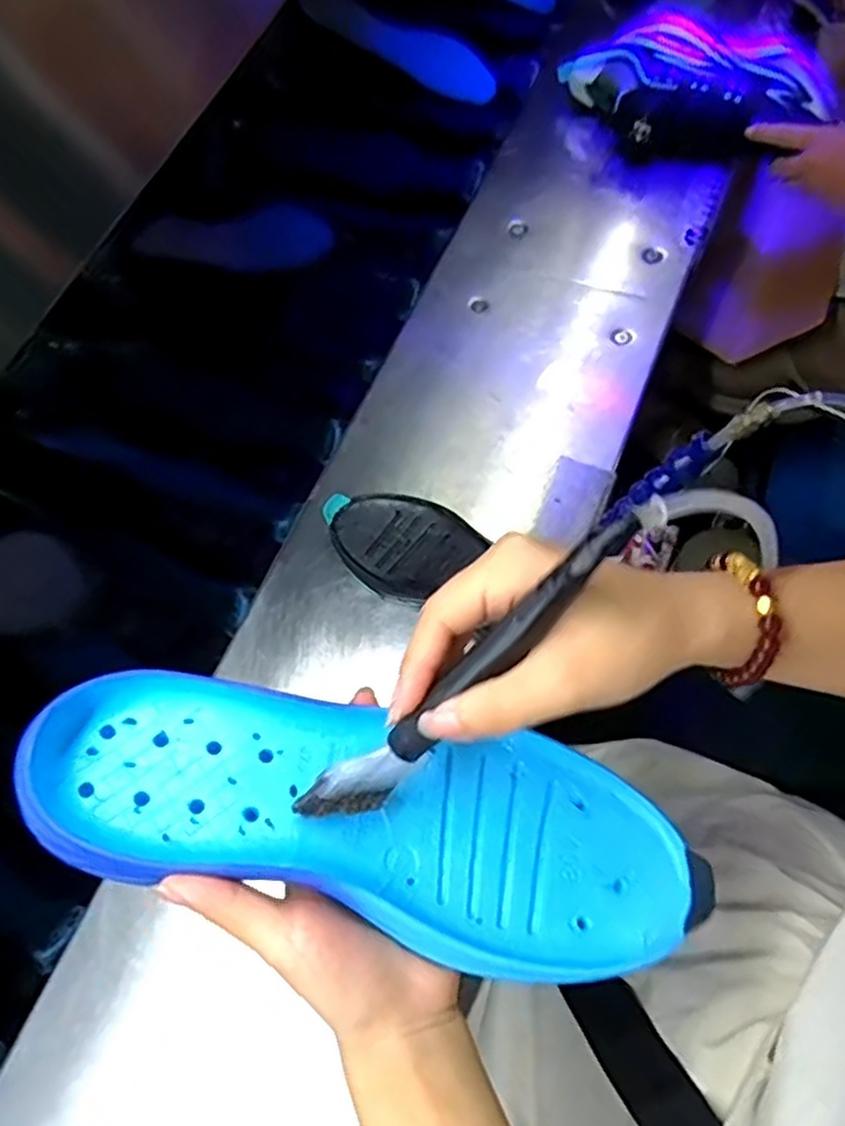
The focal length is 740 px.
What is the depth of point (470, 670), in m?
0.262
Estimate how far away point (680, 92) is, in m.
0.682
